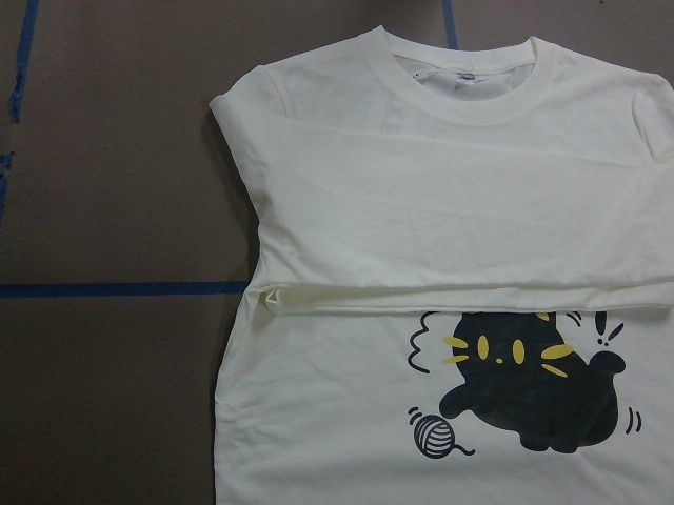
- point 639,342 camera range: 42.1 cm
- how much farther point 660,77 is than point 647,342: 10.0 cm
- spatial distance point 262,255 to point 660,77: 46.6 cm
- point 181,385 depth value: 35.8 cm
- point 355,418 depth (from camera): 36.8 cm
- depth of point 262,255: 39.6 cm
